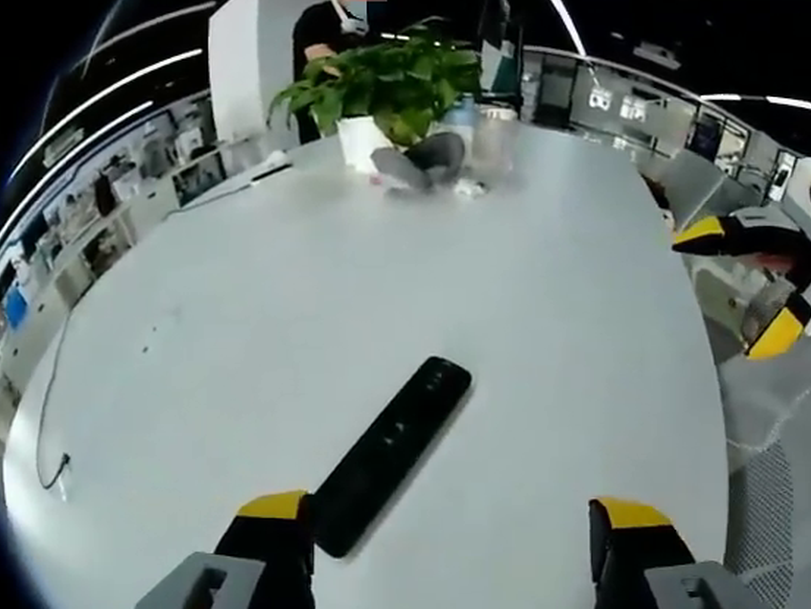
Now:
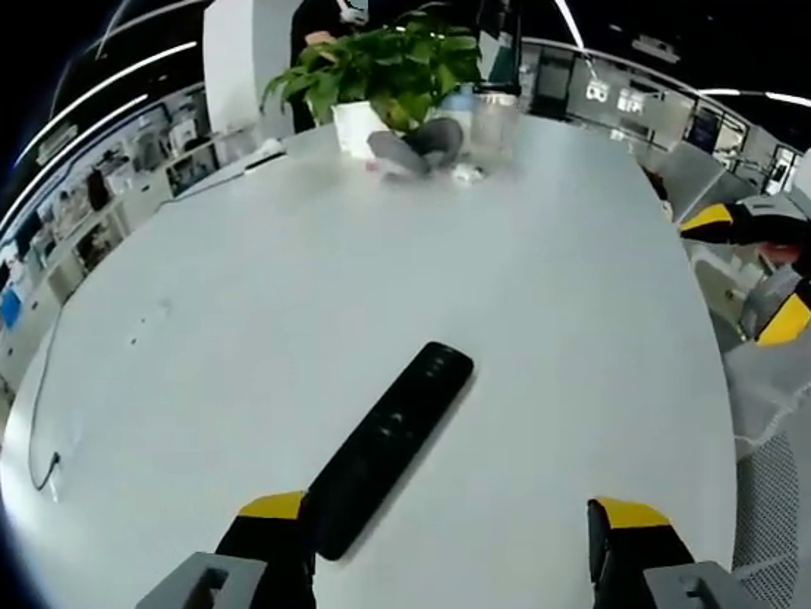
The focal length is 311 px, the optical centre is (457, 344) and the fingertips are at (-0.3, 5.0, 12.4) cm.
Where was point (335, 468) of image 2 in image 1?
[339, 475]
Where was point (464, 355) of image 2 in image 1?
[462, 369]
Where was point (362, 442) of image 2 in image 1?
[366, 451]
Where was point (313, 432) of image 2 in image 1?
[319, 441]
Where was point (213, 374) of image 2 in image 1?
[221, 384]
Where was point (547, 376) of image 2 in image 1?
[543, 386]
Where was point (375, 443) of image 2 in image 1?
[378, 452]
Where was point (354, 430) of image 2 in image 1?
[357, 440]
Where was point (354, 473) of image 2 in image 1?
[358, 478]
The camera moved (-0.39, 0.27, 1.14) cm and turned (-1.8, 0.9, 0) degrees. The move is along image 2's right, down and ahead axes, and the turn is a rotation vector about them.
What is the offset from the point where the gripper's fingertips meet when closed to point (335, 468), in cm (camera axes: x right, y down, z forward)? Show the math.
Match in image 1: (339, 475)
Lens distortion: too large to triangulate
Depth by eye ≈ 15.4 cm
Right of the camera ≈ -6.8 cm
Down from the camera ≈ 6.9 cm
From the fingertips = (right, down, depth) - fingertips = (-6.8, 6.9, 15.4) - (-0.3, 5.0, 12.4) = (-6.5, 1.9, 3.0) cm
Between the fingers? no
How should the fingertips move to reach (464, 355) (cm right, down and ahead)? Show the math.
Match in image 1: (462, 369)
Lens distortion: small
Corrected for the turn = (462, 369) rotated by (1.8, -0.9, 0) degrees = (457, 359)
Disparity in x = 457 - 464 = -7 px, too small to triangulate
Depth by eye ≈ 20.9 cm
Right of the camera = (x - centre x) · depth / focal length = (464 - 457) · 20.9 / 311 = 0.5 cm
Down from the camera = (y - centre y) · depth / focal length = (355 - 344) · 20.9 / 311 = 0.7 cm
From the fingertips = (right, down, depth) - fingertips = (0.5, 0.7, 20.9) - (-0.3, 5.0, 12.4) = (0.8, -4.3, 8.5) cm
Between the fingers? no
